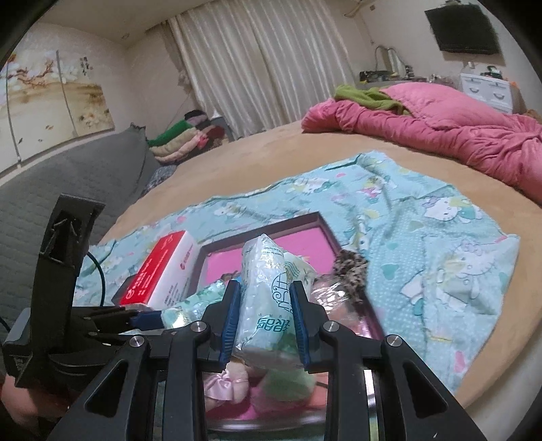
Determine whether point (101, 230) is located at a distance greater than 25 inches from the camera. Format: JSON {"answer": true}
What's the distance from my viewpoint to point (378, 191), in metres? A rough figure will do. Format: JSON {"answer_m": 0.39}
